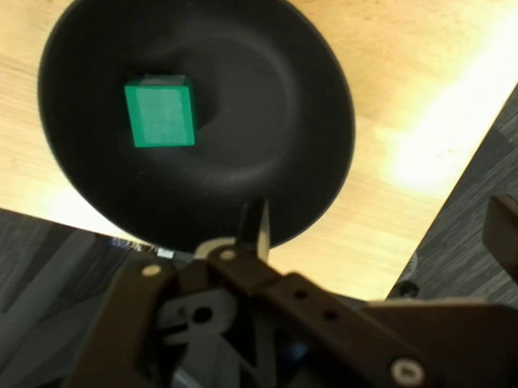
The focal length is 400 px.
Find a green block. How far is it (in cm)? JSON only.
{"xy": [163, 113], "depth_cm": 25.0}
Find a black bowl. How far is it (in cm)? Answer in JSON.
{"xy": [241, 113], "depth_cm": 28.2}
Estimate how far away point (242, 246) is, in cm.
12.0
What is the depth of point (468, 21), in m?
0.260
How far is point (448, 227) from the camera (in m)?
1.451
